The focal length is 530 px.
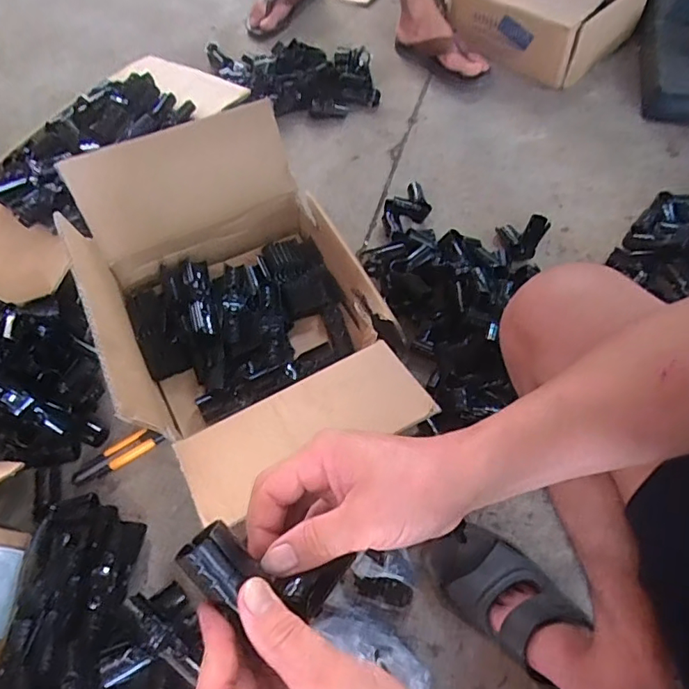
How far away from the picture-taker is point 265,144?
806mm

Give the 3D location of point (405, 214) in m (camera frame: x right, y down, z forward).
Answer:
(0.111, -0.238, 0.967)

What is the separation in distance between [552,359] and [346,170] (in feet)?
2.57

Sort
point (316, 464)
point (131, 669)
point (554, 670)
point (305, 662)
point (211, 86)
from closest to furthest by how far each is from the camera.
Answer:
1. point (305, 662)
2. point (316, 464)
3. point (554, 670)
4. point (131, 669)
5. point (211, 86)

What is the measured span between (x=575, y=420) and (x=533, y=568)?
400mm

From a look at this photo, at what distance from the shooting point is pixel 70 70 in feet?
4.68

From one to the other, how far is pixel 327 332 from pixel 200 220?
0.850 ft

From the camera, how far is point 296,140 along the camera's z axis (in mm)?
1171

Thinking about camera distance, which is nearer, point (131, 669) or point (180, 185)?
point (131, 669)

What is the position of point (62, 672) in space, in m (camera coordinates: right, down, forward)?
(-0.320, 0.372, 0.601)

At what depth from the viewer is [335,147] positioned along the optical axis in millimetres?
1160

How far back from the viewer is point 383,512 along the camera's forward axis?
291 mm

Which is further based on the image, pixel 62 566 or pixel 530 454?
pixel 62 566

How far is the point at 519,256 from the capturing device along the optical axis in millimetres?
921

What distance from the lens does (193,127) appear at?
71.8cm

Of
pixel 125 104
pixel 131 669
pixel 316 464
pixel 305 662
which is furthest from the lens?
pixel 125 104

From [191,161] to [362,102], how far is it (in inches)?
24.95

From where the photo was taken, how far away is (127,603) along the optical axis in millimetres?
641

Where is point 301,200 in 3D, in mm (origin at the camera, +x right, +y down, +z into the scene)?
(-69, -233, 859)

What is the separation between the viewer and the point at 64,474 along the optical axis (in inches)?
31.05

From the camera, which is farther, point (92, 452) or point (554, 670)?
point (92, 452)

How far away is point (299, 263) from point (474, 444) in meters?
0.61

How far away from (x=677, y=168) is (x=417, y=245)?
22.86 inches
